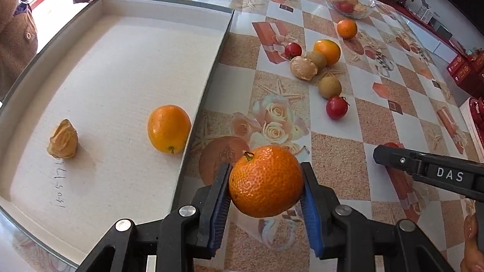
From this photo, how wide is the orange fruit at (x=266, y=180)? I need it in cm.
3.4 centimeters

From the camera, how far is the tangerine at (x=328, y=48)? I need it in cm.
25.9 centimeters

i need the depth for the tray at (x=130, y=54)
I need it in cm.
20.7 centimeters

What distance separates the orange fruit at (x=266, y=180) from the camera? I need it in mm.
92 millimeters

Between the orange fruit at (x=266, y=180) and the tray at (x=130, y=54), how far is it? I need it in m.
0.214 meters

